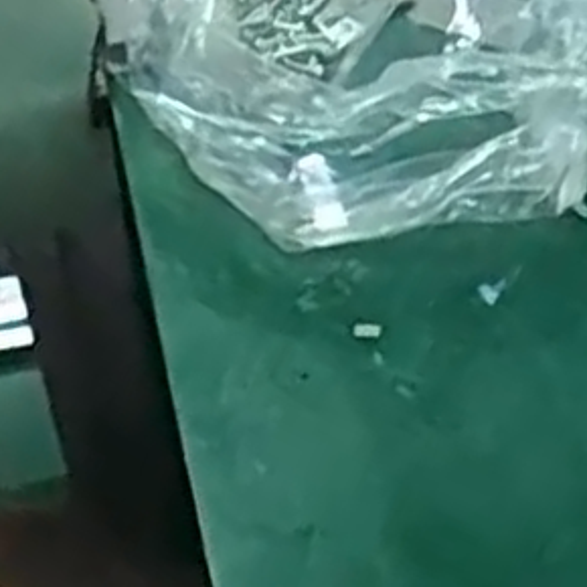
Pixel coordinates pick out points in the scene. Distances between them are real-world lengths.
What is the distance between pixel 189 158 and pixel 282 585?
119 millimetres

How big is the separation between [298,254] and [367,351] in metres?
0.033

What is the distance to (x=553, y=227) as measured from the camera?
0.356 metres

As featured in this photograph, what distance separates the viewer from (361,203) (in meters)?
0.350

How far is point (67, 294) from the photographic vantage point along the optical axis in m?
0.448

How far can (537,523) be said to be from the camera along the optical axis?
0.313 m

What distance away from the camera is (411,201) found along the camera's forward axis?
0.349 m

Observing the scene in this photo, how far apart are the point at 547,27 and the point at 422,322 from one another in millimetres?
94

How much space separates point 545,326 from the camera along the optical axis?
0.341 metres

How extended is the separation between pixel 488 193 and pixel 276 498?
9.8 cm

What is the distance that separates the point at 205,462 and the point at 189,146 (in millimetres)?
89

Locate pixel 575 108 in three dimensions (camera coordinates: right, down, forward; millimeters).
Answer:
(74, -49, 355)

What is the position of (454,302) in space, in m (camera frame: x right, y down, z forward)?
(0.041, 0.002, 0.345)

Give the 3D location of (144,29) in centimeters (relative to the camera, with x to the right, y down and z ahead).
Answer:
(-4.2, -7.5, 37.1)

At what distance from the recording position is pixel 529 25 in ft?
1.221

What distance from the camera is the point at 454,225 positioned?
0.351 meters

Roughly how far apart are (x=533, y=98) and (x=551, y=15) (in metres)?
0.033

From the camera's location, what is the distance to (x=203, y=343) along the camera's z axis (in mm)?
337
